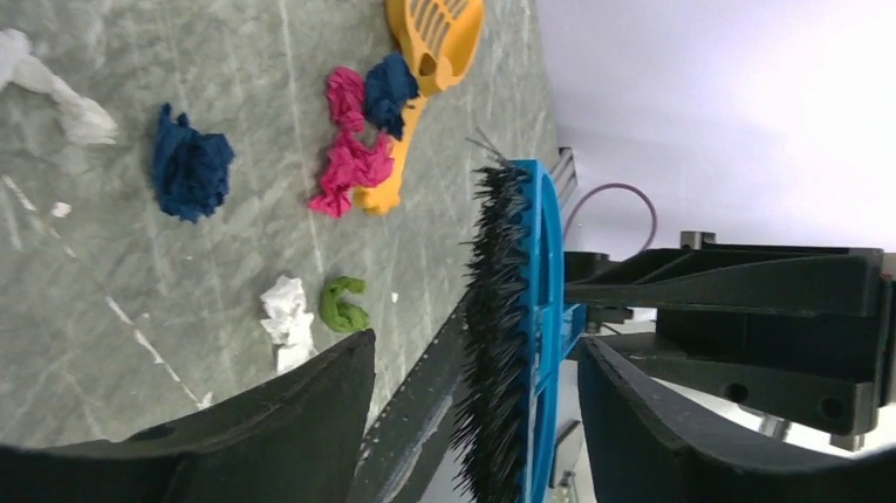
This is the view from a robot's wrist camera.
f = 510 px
The remaining forward travel before the fingers are even with the yellow slotted scoop is 0.380 m.
The TCP must translate sideways to align with the yellow slotted scoop, by 0.050 m left.
